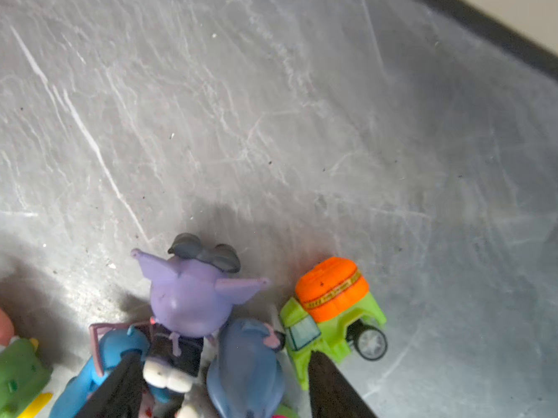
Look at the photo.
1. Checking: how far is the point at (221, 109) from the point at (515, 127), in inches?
6.0
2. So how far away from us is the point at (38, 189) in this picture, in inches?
4.8
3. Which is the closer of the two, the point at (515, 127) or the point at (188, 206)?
point at (188, 206)
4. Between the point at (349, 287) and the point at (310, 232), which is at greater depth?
point at (310, 232)
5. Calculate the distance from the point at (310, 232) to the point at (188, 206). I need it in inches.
2.5
